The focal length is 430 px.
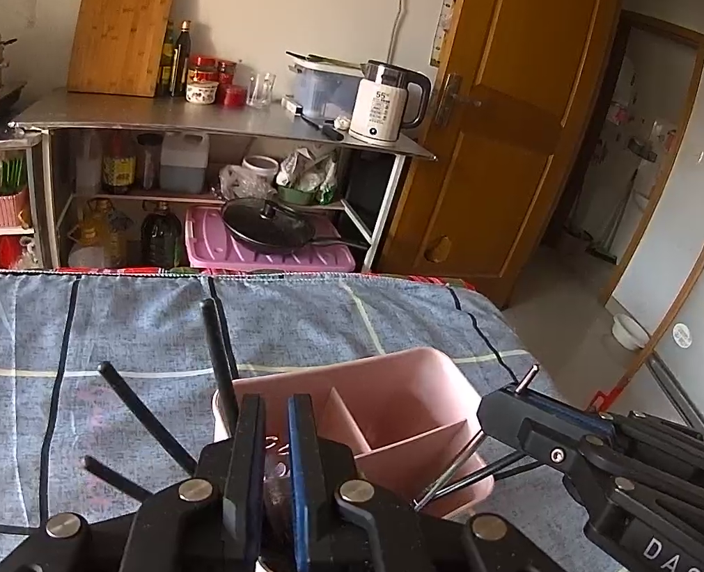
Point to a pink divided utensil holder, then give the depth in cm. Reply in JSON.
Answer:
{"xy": [398, 408], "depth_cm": 27.3}

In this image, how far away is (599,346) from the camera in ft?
7.057

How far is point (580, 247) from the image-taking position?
10.834ft

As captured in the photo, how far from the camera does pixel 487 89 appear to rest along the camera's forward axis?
131.4 cm

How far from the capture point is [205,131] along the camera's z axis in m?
0.996

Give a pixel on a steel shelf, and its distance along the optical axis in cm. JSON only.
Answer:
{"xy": [216, 122], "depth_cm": 105.3}

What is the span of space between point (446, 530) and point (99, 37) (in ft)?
4.924

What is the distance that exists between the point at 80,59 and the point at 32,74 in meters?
0.201

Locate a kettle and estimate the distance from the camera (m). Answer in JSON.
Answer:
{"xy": [384, 101], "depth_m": 1.124}

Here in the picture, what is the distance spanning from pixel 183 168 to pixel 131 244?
0.359m

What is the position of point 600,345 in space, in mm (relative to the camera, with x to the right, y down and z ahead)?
(1458, 326, 2170)

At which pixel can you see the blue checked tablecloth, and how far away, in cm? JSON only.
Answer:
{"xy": [7, 435], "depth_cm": 24.0}

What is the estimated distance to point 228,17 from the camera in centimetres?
119.8

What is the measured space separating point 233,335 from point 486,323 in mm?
346

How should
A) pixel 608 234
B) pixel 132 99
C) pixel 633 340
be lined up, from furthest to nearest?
pixel 608 234
pixel 633 340
pixel 132 99

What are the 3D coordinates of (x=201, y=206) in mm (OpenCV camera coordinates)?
(-512, -278, 1394)

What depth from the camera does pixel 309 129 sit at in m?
1.188

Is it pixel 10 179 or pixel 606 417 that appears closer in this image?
pixel 606 417

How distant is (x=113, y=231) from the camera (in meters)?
1.328

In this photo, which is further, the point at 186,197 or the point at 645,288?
the point at 645,288

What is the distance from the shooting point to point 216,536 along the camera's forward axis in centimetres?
6.7

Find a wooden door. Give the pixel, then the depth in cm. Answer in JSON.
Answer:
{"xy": [510, 88], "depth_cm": 134.2}
